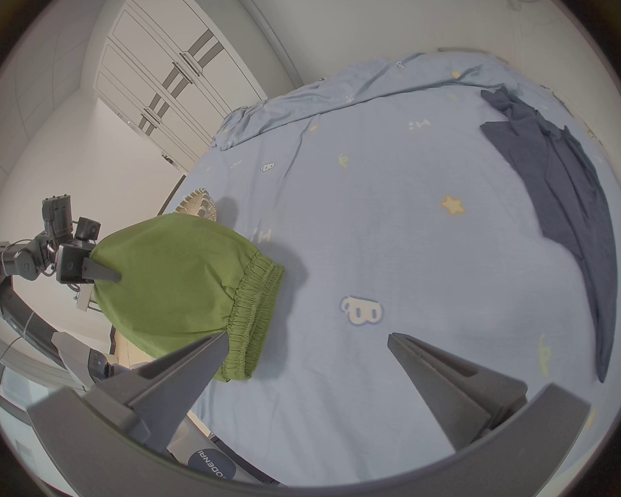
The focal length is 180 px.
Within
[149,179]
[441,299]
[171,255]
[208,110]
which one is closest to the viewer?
[441,299]

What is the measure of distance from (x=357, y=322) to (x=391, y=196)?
0.198m

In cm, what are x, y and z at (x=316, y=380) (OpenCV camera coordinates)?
(0.8, 16.1, 18.4)

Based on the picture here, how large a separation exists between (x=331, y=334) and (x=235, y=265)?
15.2cm

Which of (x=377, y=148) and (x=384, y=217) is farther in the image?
(x=377, y=148)

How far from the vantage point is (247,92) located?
929 mm

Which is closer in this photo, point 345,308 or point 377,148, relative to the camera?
point 345,308

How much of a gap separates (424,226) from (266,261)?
8.90 inches

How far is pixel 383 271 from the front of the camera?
0.216m

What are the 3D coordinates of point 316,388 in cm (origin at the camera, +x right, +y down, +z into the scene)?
(0.9, 17.1, 17.8)

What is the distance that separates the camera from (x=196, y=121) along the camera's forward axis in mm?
1173

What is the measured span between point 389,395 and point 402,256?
0.548 feet

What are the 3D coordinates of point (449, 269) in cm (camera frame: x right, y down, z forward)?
(17.0, 2.5, 18.0)

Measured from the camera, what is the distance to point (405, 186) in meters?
0.258

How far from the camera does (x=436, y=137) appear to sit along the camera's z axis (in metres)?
0.276

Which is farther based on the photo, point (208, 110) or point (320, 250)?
point (208, 110)

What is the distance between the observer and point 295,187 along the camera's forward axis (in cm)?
37.1

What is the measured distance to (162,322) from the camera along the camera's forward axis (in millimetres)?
160

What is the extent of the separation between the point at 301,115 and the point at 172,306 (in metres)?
0.707

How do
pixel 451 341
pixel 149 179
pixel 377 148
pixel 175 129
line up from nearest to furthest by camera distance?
pixel 451 341
pixel 377 148
pixel 175 129
pixel 149 179

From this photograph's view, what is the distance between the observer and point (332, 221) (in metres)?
0.287

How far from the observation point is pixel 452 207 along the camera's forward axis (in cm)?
21.0

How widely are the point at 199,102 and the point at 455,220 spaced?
5.807 feet
